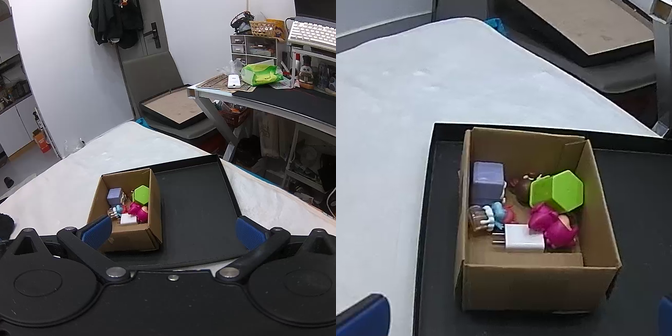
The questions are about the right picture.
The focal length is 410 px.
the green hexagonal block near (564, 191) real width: 4.2 cm
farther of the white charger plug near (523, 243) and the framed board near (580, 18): the framed board
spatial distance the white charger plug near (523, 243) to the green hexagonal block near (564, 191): 7.6 cm
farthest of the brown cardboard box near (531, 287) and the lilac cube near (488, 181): the lilac cube
